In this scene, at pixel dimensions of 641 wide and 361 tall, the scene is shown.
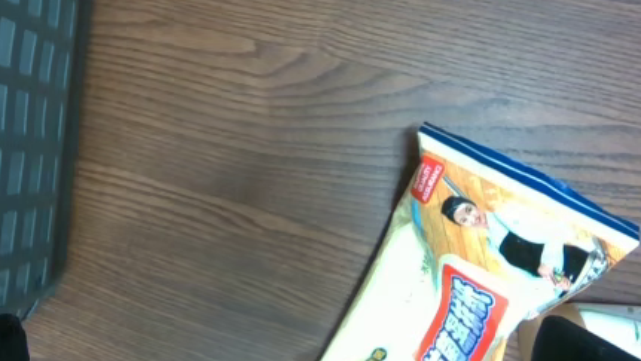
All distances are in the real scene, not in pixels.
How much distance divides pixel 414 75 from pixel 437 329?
0.176 m

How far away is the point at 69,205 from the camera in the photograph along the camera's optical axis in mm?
359

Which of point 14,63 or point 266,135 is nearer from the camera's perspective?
point 14,63

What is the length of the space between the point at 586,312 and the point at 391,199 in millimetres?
147

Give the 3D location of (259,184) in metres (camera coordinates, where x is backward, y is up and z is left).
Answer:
(-0.361, -0.003, 0.046)

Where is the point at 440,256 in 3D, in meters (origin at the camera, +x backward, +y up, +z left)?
(-0.311, -0.047, -0.074)

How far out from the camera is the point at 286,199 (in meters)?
0.360

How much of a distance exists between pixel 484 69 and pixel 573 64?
59 mm

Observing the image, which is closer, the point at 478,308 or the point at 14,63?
the point at 14,63

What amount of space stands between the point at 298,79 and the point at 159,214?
148mm

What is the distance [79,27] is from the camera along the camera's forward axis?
1.126 feet

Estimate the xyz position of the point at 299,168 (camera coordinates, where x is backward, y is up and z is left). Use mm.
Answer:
(-360, 9, 16)

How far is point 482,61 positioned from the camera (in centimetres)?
35.5

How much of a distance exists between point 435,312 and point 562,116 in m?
0.163

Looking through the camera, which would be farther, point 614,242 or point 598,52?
point 598,52

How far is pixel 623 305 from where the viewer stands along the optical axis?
0.351 metres

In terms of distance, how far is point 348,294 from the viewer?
0.358 m

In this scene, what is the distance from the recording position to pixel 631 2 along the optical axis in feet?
1.149

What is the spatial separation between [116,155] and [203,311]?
5.48 inches

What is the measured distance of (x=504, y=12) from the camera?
0.354 m

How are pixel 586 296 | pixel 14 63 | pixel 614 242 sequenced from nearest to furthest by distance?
pixel 14 63 < pixel 614 242 < pixel 586 296

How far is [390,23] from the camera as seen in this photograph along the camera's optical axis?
35.8cm

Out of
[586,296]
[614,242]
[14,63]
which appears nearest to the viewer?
[14,63]
